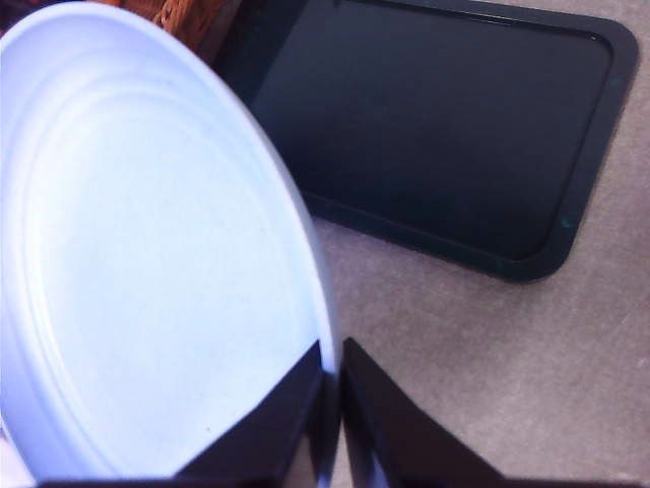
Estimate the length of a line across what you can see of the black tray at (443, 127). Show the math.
True span ≈ 26.9 cm
Edge pixels: (226, 41), (599, 163)
Span in the image = √((599 − 226)² + (163 − 41)²) = 392 px
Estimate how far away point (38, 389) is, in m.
0.209
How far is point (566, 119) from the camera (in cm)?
26.4
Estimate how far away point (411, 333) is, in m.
0.266
